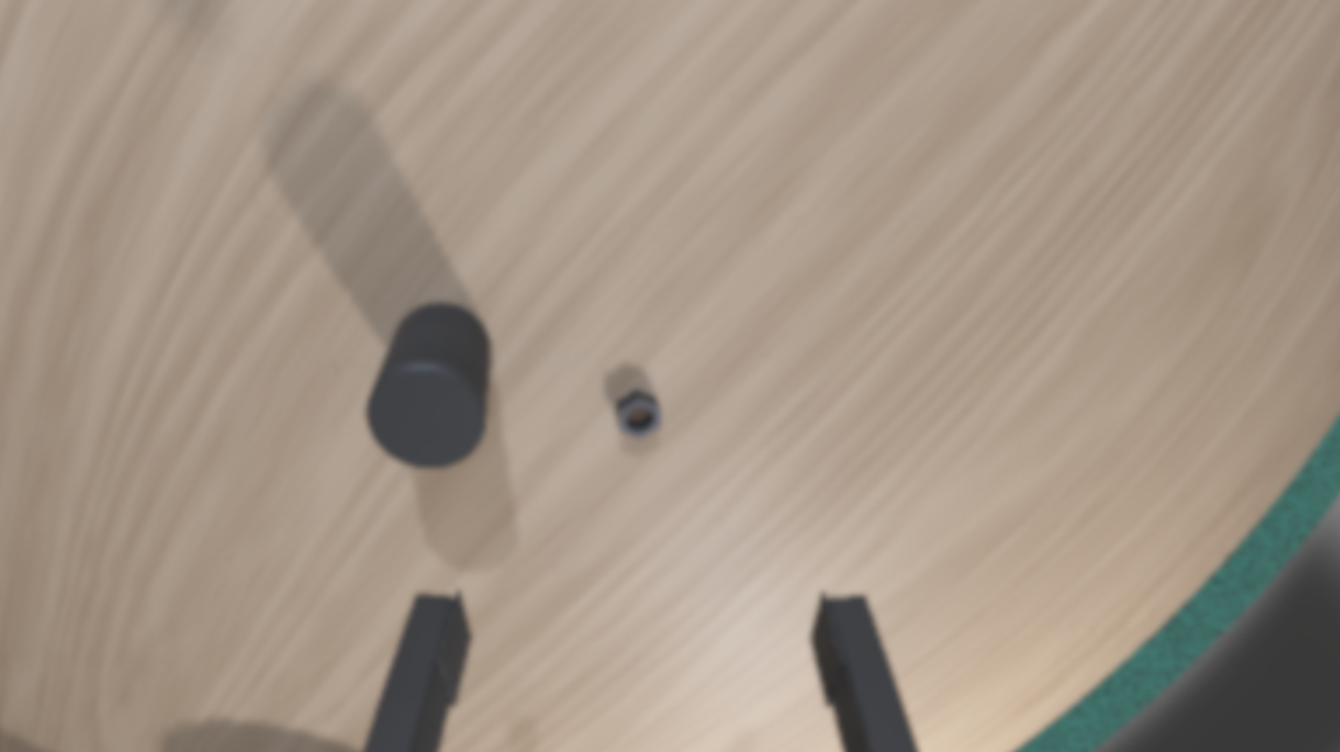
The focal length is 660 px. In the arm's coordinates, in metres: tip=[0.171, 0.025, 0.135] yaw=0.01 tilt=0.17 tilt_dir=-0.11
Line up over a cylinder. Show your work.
Cylinder: at (432, 386)
Going straight down, the gripper lands at: (595, 413)
Gap right in the picture ≈ -0.041 m
Gap up in the picture ≈ 0.036 m
Picture right, in the arm's axes = (cos(yaw), sin(yaw)) = (cos(0.01), sin(0.01)) = (1.000, 0.010)
Picture up, in the arm's axes = (-sin(yaw), cos(yaw)) = (-0.010, 1.000)
Move = gap right · picture right + gap up · picture up = -0.041 · (1.000, 0.010) + 0.036 · (-0.010, 1.000) = (-0.041, 0.036) m
Target = tip + move = (0.171, 0.025) + (-0.041, 0.036) = (0.130, 0.061) m
Distance to move = √((-0.041)² + 0.036²) = 0.055 m
Lined up already (within 0.02 m)? 0.055 ≥ 0.02, so no
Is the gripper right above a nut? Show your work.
Nut: at (638, 424)
Going straight down, the gripper lands at: (595, 413)
Gap right in the picture ≈ 0.014 m
Gap up in the picture ≈ -0.003 m
Picture right, in the arm's axes = (cos(yaw), sin(yaw)) = (cos(0.01), sin(0.01)) = (1.000, 0.010)
Picture up, in the arm's axes = (-sin(yaw), cos(yaw)) = (-0.010, 1.000)
Move = gap right · picture right + gap up · picture up = 0.014 · (1.000, 0.010) + (-0.003) · (-0.010, 1.000) = (0.014, -0.003) m
Target = tip + move = (0.171, 0.025) + (0.014, -0.003) = (0.185, 0.022) m
Distance to move = √(0.014² + (-0.003)²) = 0.014 m
Lined up (within 0.02 m)? 0.014 < 0.02, so yes
